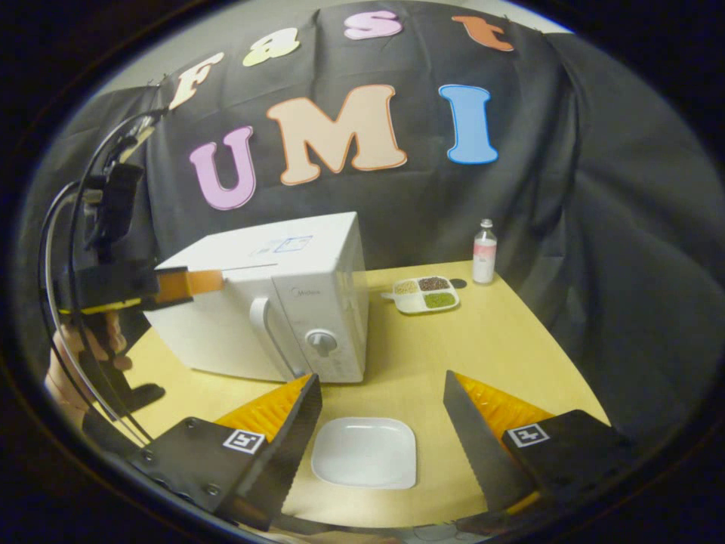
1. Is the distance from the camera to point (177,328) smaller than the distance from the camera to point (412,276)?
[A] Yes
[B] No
A
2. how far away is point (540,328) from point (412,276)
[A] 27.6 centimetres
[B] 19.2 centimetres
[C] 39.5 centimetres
C
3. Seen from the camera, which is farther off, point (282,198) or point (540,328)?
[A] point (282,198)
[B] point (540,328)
A
